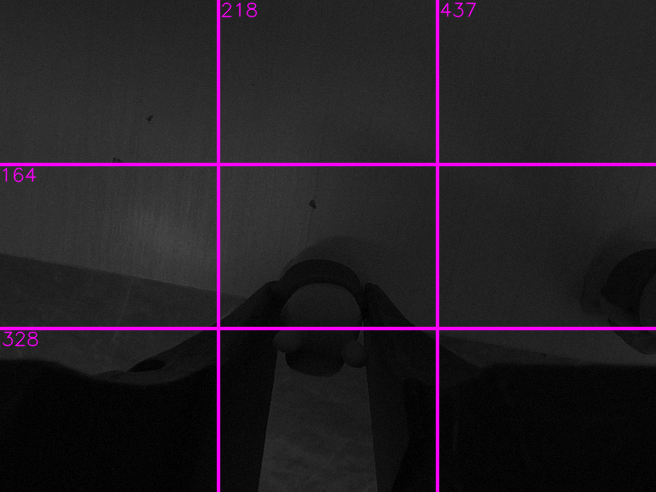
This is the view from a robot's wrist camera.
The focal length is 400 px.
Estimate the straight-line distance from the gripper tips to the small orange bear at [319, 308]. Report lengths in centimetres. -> I'd put it at 3.2 cm.
